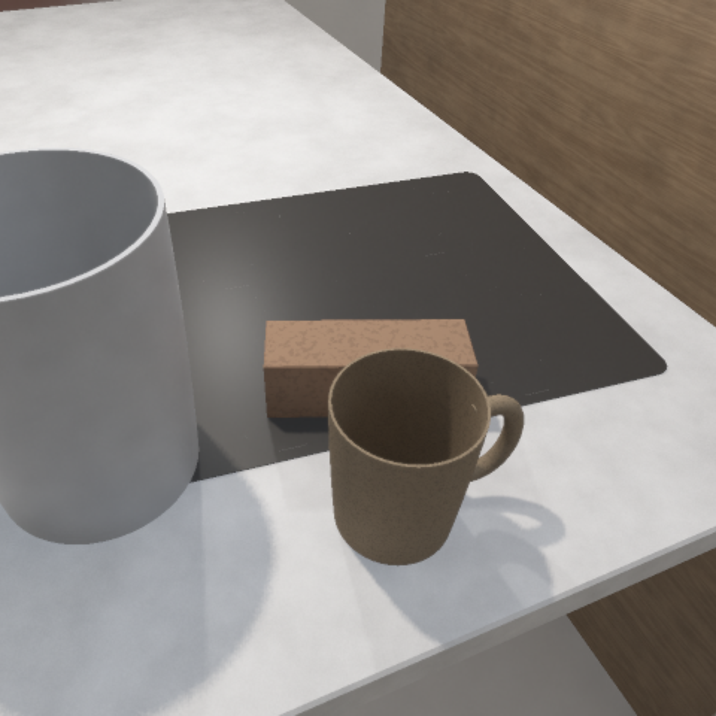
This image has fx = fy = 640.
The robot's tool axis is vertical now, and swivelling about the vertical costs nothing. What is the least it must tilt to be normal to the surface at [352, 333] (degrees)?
0
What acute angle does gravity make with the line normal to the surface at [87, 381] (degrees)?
89
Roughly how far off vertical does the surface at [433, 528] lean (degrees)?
4
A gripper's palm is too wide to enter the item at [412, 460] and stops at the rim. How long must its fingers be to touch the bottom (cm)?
8
